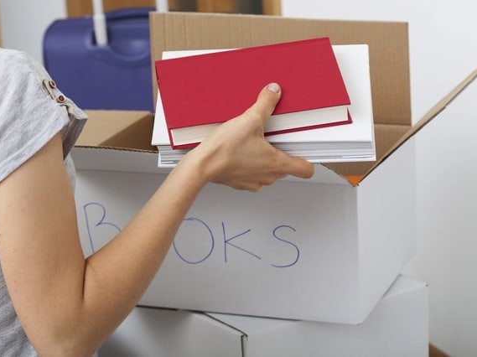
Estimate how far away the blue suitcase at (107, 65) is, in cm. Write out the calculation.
Edges: (42, 57), (150, 57)
Real size: about 23.1 cm
Size in the image = 150 - 42 = 108 px
Focal length: about 1400 px
Distance = focal length * real size / size in the image = 1400 * 23.1 / 108 = 299.4 cm
